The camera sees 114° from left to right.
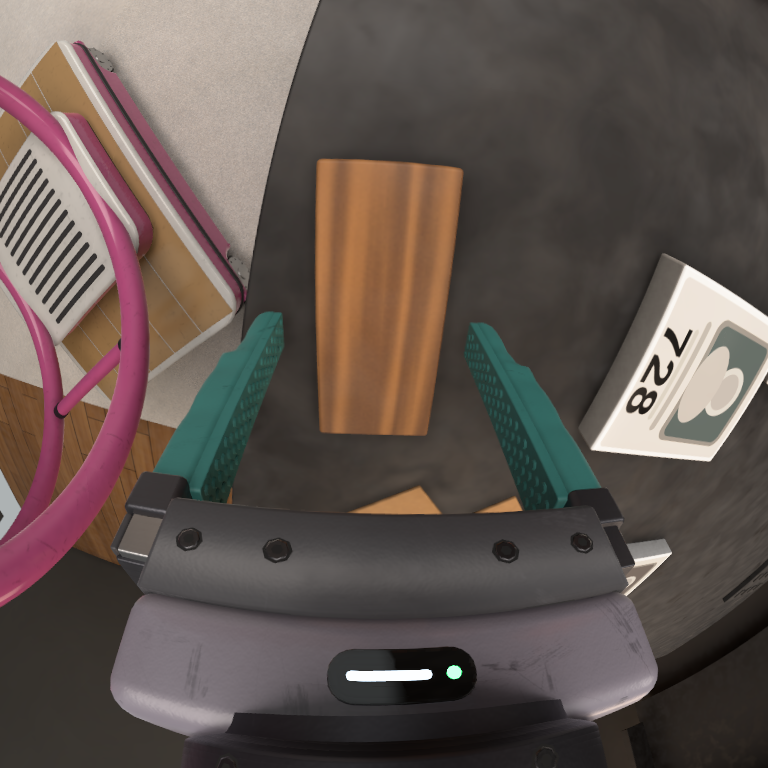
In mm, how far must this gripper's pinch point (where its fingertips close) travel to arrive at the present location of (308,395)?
59

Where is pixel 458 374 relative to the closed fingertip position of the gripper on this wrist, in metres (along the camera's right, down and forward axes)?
(0.042, 0.017, 0.032)

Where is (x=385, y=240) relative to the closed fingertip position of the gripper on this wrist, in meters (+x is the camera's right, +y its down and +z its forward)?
(0.004, -0.038, -0.013)

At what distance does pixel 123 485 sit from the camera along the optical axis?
129.0 centimetres

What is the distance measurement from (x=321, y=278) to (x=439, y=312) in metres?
0.055

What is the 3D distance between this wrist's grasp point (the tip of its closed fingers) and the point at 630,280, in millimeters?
138

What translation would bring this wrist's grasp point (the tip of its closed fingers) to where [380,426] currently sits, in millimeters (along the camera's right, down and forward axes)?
(2, 45, 41)

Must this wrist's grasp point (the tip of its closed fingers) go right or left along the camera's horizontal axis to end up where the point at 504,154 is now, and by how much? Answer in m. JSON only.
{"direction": "right", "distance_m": 0.055}

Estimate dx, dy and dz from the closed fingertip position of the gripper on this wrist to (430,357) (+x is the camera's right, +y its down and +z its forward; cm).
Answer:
(2.6, 0.9, 1.9)

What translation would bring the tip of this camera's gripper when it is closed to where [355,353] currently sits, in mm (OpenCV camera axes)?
(-10, 7, 16)

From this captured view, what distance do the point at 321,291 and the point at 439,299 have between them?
5.3 cm

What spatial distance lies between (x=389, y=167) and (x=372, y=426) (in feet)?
0.428

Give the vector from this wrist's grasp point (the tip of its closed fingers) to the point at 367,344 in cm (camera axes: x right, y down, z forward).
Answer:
(-0.4, 0.3, 1.4)

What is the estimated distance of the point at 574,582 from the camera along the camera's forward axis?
52 mm

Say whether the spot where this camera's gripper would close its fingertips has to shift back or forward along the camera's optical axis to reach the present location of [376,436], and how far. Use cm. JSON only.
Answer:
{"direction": "forward", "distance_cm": 5.3}

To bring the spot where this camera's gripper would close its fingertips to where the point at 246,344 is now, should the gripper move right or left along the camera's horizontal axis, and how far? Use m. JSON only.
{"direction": "left", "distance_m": 0.046}

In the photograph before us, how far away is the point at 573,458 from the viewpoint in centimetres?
9.2

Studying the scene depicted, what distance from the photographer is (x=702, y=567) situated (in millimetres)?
406

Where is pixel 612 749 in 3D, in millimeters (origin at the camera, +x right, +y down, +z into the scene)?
(1197, 1914, 1096)

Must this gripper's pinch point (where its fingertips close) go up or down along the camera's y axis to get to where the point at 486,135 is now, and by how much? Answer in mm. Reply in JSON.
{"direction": "up", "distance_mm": 82}
